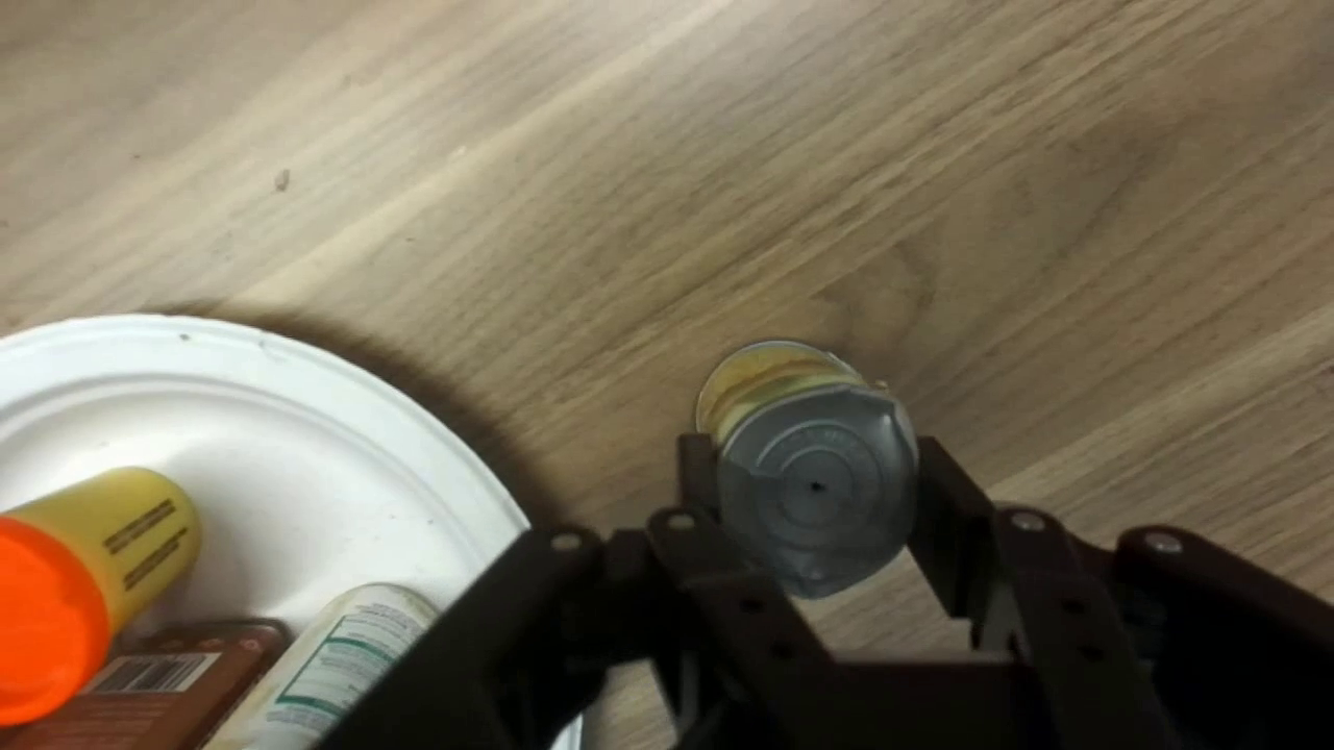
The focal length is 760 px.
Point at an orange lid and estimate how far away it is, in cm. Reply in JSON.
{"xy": [53, 616], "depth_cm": 17.3}
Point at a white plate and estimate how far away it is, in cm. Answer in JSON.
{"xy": [349, 498], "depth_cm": 22.4}
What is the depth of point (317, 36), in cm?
19.7
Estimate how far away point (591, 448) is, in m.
0.222
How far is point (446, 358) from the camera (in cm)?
21.6
